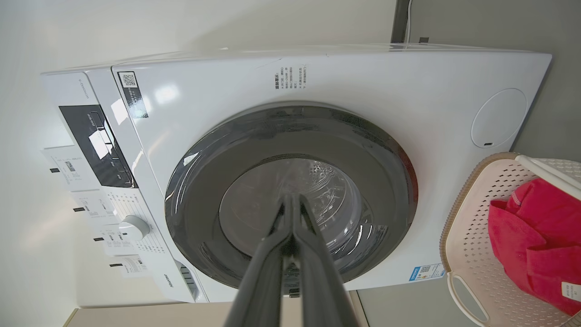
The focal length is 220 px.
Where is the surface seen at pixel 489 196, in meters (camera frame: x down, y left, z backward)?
(0.062, -0.377, -0.400)

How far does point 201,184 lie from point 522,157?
495mm

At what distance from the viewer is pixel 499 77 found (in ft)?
1.108

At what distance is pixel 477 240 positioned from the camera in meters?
0.448

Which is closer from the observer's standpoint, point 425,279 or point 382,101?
point 382,101

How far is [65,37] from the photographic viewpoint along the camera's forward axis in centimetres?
56.2

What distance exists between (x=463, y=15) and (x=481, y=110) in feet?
0.906

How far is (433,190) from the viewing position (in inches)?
17.53

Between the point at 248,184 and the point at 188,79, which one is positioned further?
the point at 248,184

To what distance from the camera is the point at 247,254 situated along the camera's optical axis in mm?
509

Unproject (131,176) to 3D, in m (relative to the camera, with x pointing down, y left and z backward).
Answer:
(0.023, 0.280, -0.389)

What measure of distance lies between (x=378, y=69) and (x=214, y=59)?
23.5cm

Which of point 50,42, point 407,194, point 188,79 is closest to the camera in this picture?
point 188,79

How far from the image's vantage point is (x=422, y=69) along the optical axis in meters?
0.323

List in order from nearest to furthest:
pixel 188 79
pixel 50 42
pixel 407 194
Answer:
pixel 188 79, pixel 407 194, pixel 50 42

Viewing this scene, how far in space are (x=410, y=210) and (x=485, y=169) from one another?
0.141 m

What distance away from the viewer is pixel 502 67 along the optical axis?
0.330 metres

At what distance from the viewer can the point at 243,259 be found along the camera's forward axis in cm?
50.9

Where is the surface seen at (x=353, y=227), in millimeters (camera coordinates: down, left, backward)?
(139, -142, -482)

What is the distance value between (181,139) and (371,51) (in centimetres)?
32.0

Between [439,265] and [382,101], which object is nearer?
[382,101]

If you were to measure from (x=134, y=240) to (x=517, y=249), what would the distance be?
2.451ft

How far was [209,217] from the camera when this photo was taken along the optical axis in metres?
0.424
